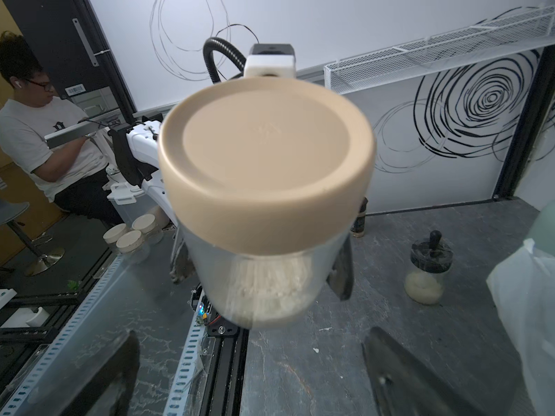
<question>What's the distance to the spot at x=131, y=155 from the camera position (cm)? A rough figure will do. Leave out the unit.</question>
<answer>38</answer>
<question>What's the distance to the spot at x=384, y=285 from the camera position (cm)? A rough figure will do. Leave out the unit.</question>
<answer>54</answer>
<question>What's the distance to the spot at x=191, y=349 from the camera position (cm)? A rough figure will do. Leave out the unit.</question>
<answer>48</answer>
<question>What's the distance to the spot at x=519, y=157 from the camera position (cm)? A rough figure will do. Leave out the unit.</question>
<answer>68</answer>
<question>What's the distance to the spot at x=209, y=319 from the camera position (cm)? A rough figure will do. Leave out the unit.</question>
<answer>52</answer>
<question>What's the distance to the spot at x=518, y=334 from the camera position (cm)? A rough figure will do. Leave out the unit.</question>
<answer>19</answer>
